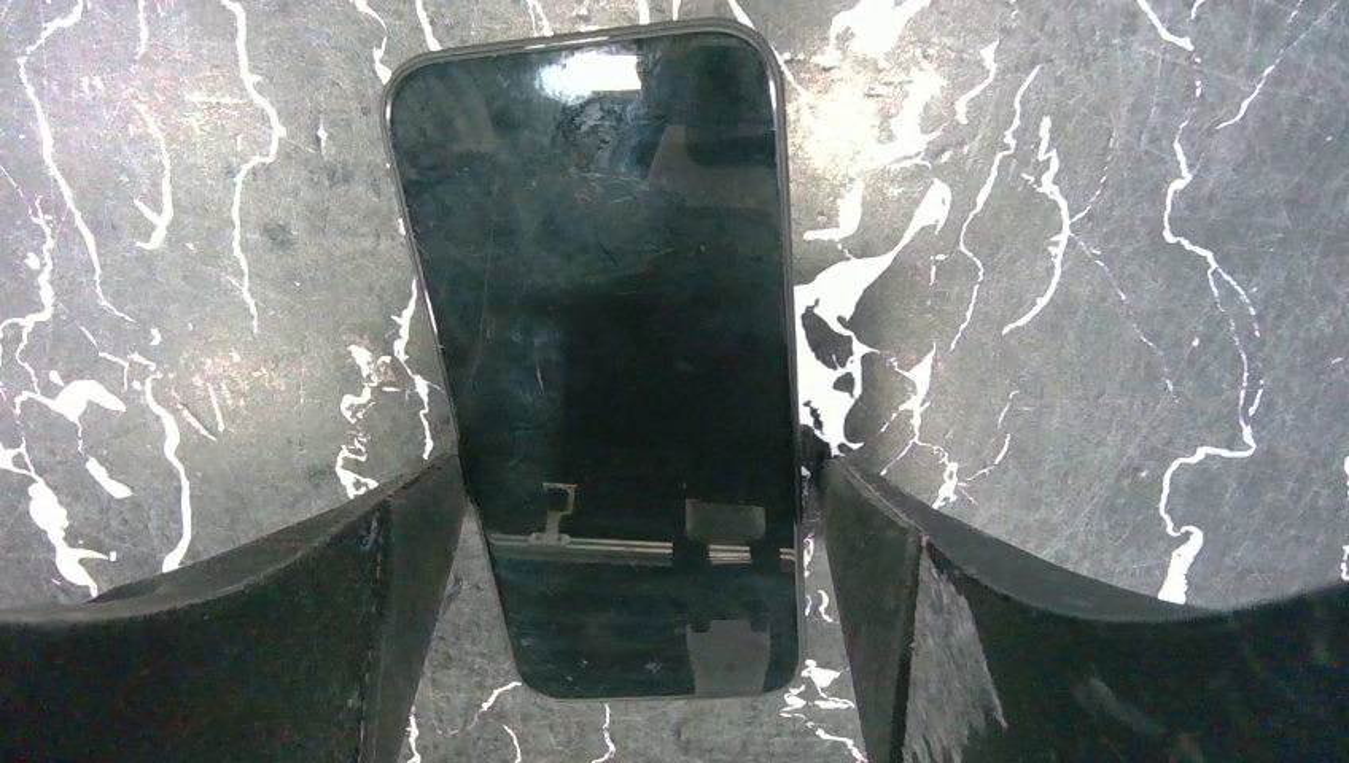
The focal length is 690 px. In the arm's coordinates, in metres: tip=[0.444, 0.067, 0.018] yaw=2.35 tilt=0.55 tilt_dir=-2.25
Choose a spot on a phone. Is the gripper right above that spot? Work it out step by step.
Phone: pixel (587, 154)
Going straight down, the gripper lands at: (639, 470)
Error right in the image ~ -0.008 m
Error up in the image ~ 0.064 m
Image right, in the arm's axes = (cos(yaw), sin(yaw)) = (cos(2.35), sin(2.35)) = (-0.703, 0.711)
Image up, in the arm's axes = (-sin(yaw), cos(yaw)) = (-0.711, -0.703)
Move = error right * image right + error up * image up = -0.008 * (-0.703, 0.711) + 0.064 * (-0.711, -0.703) = (-0.040, -0.051) m
New position = tip + move = (0.444, 0.067) + (-0.040, -0.051) = (0.404, 0.016) m
Length of the move = sqrt((-0.040)**2 + (-0.051)**2) = 0.065 m
Lined up (within 0.02 m)? 0.065 >= 0.02, so no
